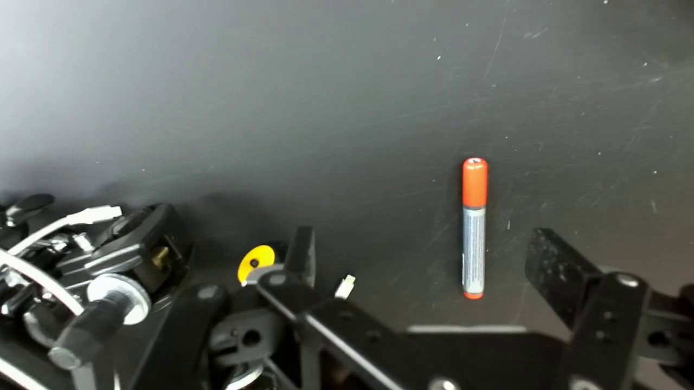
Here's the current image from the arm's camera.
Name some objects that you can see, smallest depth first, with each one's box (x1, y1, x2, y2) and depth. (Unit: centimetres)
white USB connector: [66, 206, 123, 225]; 29.7 cm
yellow disc: [237, 245, 275, 283]; 30.8 cm
red marker: [462, 158, 488, 300]; 31.0 cm

